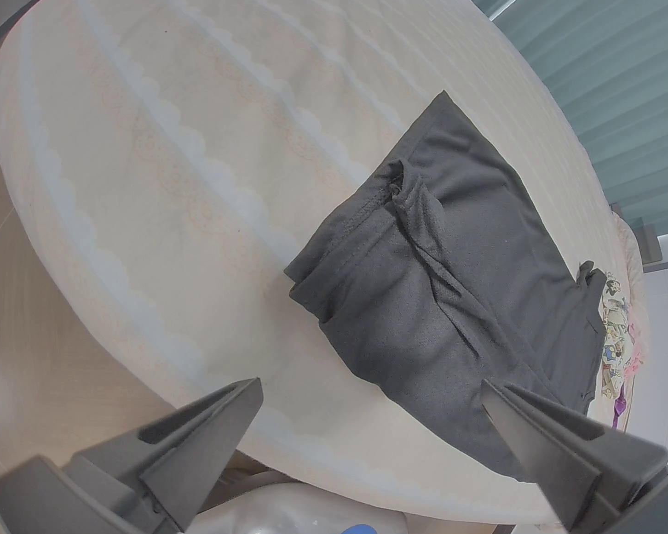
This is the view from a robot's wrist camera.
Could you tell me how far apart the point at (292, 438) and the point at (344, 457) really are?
Just about 3.7 centimetres.

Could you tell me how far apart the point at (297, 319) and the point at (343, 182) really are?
Just about 9.5 centimetres.

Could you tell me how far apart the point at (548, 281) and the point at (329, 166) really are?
Just about 31.3 centimetres.

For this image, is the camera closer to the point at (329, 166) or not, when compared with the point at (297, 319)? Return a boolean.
false

